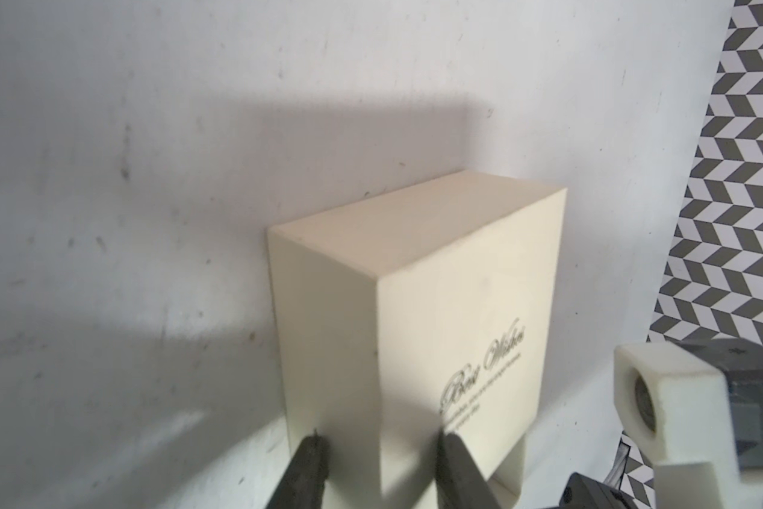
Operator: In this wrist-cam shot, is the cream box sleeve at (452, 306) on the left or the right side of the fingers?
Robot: right
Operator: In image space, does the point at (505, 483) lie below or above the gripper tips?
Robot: below
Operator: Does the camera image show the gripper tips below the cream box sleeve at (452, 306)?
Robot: yes
